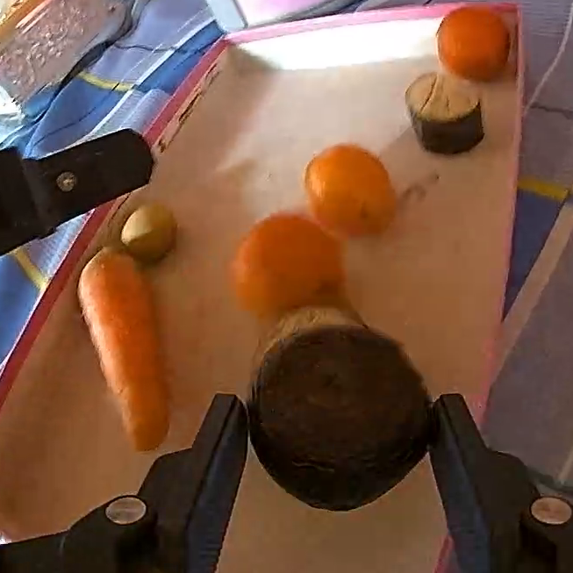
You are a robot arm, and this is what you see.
Query: Moving the carrot horizontally to reach the orange at pixel (288, 266): right or left?
Result: right
Query: Is the dark brown round fruit at pixel (340, 424) too wide relative to a 2 centimeters gripper opening? (Y/N)
Result: Y
Query: camera frame: the location of the carrot at pixel (125, 345) relative to the dark brown round fruit at pixel (340, 424), as left/right, up/down, forward/back distances? Roughly is fine.
Result: left 8 centimeters, up 0 centimeters and forward 9 centimeters
Query: The silver tissue box at pixel (33, 42) is the target. Which way does the carrot have to move in the image to reach it, right or left?
Result: left
